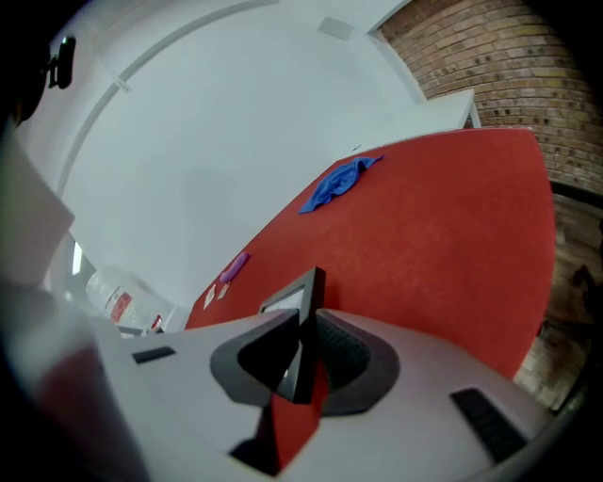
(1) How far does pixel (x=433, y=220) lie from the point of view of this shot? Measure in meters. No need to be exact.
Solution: Somewhere near 0.14 meters.
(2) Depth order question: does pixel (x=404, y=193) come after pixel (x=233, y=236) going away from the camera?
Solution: No
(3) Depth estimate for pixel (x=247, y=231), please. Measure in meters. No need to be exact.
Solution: Roughly 0.71 meters from the viewpoint.
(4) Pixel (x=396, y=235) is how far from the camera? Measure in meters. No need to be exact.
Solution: Depth: 0.16 meters.
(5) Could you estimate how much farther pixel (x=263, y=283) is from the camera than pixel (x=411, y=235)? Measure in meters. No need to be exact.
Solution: Close to 0.16 meters.
